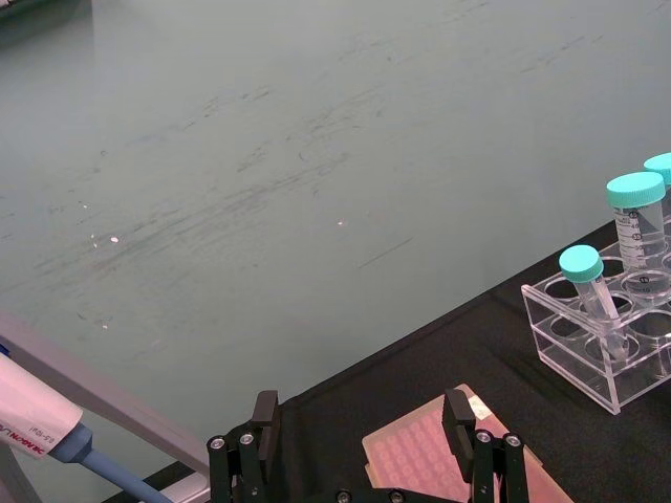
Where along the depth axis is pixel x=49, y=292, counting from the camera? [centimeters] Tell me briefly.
Roughly 59.7 cm.
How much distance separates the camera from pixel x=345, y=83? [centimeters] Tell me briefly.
About 64.1 cm.
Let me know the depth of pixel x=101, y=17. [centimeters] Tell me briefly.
Roughly 54.0 cm.
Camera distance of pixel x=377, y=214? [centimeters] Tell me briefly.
70.9 cm from the camera.
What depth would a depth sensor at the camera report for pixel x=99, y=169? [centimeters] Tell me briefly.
I'd estimate 58.0 cm.
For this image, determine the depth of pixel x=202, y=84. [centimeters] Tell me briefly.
Pixel x=202, y=84 sits about 58.9 cm away.
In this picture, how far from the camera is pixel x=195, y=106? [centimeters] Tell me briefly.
59.3 cm, roughly.
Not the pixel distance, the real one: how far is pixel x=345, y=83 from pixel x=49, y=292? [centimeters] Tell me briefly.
About 54.1 cm apart.
